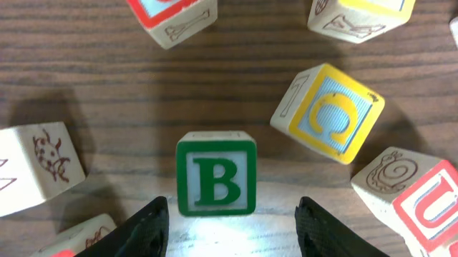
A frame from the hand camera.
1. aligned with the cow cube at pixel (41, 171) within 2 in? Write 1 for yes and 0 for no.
0
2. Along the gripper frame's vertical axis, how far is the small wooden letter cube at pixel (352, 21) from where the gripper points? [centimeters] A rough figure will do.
up by 7 cm
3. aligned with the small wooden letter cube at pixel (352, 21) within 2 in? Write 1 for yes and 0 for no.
0
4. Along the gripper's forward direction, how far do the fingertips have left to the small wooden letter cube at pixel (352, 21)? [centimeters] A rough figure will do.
3 cm
